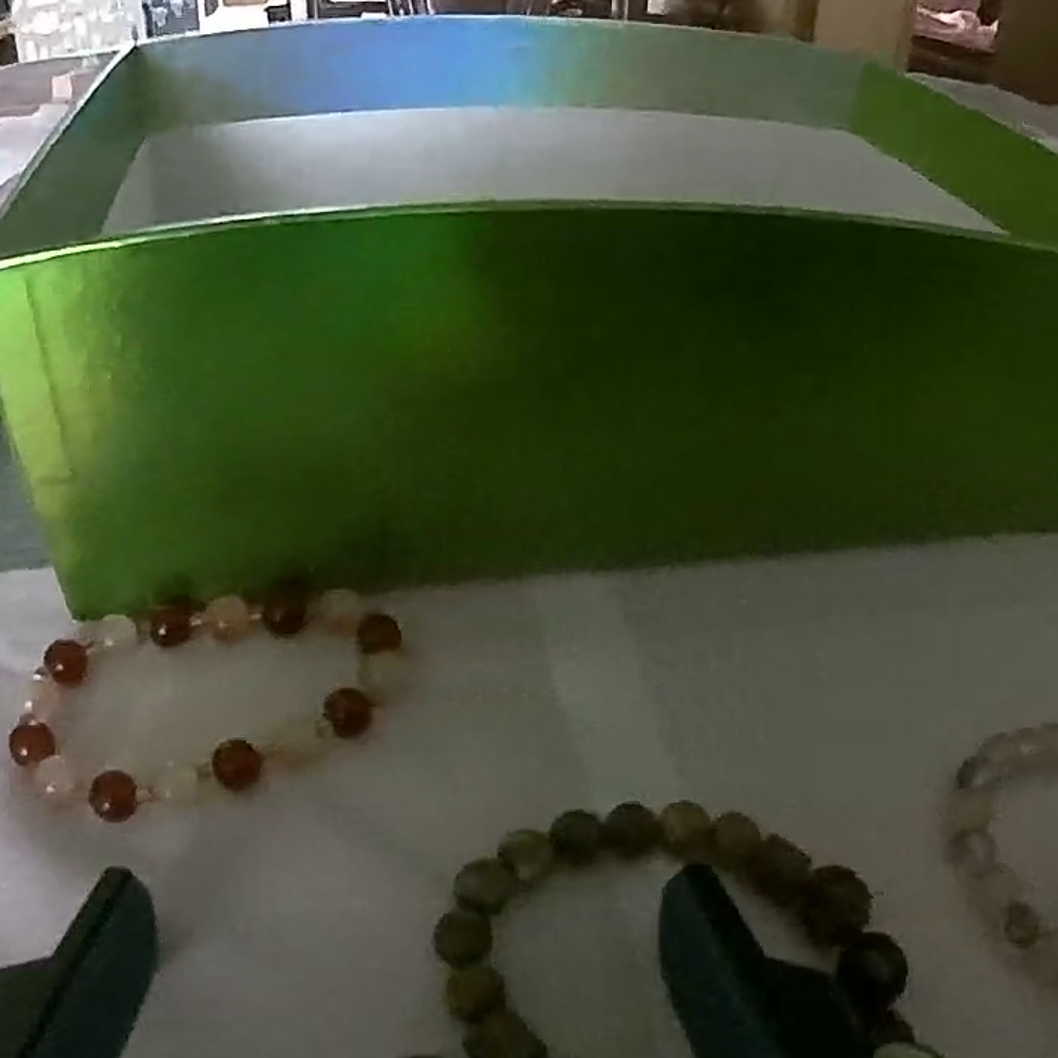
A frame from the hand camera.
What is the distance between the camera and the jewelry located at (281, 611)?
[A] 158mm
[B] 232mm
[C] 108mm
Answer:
A
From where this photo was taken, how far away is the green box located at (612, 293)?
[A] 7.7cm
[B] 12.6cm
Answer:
B
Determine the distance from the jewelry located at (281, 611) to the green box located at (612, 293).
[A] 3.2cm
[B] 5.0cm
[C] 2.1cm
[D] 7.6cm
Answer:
D
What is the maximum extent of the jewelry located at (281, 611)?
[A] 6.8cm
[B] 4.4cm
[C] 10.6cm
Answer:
A
